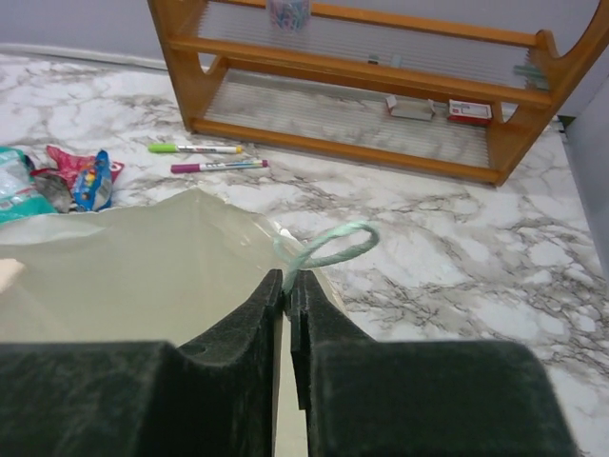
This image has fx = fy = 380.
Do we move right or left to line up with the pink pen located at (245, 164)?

left

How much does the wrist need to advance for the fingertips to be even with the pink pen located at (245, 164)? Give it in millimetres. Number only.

353

